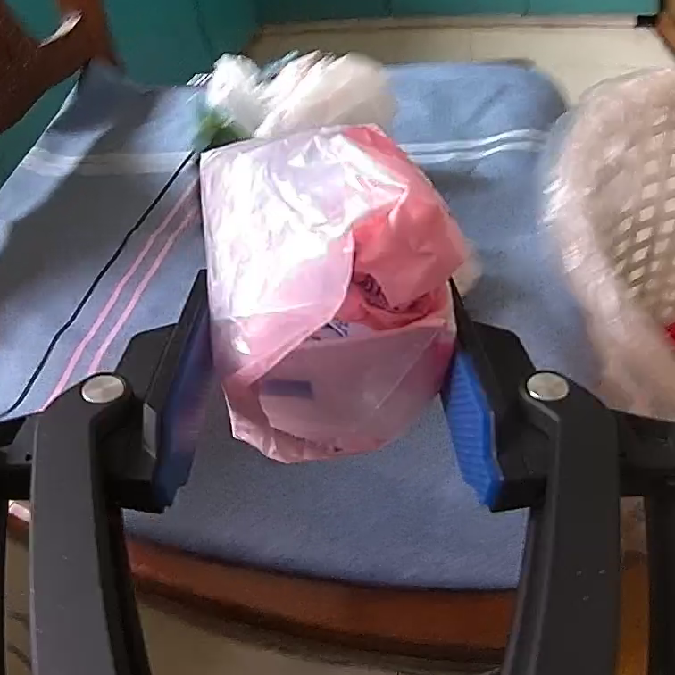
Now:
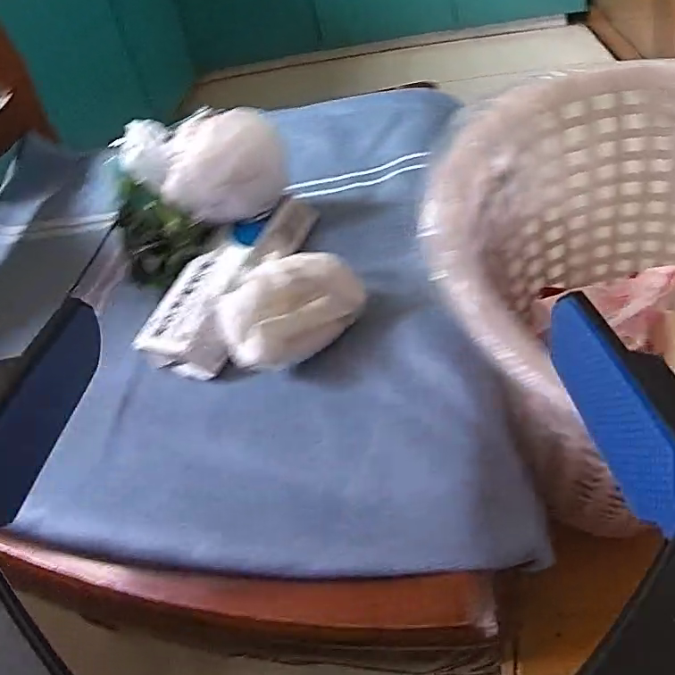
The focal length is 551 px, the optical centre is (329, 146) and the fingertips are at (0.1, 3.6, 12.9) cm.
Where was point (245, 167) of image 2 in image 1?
[355, 118]
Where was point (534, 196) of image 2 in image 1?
[634, 193]
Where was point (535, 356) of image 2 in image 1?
[672, 360]
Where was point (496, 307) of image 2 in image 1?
[631, 306]
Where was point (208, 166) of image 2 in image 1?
[314, 112]
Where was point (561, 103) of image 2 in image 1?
out of view
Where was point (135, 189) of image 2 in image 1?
[220, 130]
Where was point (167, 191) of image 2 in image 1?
[260, 136]
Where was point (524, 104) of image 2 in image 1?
[644, 94]
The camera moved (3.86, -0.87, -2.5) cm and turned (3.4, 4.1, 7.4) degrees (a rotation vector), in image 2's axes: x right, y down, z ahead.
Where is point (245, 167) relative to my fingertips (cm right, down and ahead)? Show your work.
Match in image 1: (355, 118)
Lens distortion: small
Without the rotation = (355, 118) rotated by (-3.4, -4.1, -7.4) degrees = (314, 150)
Shift in x = 314 − 245 = 69 px
Pixels from centre = 314 − 329 = -15 px
Depth = (focal length × move right − pixels from centre × move ahead) ÷ shift = (551 × 3.86 − (-15) × (-2.5)) ÷ 69 = (2126.86 − 37.5) ÷ 69 = 2089.36 ÷ 69 = 30.3 cm
Right of the camera = (x − centre x) × depth ÷ focal length = (245 − 329) × 30.3 ÷ 551 = -4.6 cm
Down from the camera = (y − centre y) × depth ÷ focal length = (167 − 146) × 30.3 ÷ 551 = 1.2 cm
From the fingertips = (right, down, depth) − fingertips = (-4.6, 1.2, 30.3) − (0.1, 3.6, 12.9) = (-4.7, -2.4, 17.4) cm
If I closed now, would that point be between the fingertips? no
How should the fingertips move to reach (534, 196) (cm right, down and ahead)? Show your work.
Match in image 1: (634, 193)
Lens distortion: too large to triangulate
Depth ≈ 34.9 cm
Right of the camera ≈ 13.7 cm
Down from the camera ≈ 3.4 cm
From the fingertips = (right, down, depth) − fingertips = (13.7, 3.4, 34.9) − (0.1, 3.6, 12.9) = (13.6, -0.2, 22.0) cm
If I closed now, would that point be between the fingertips? no
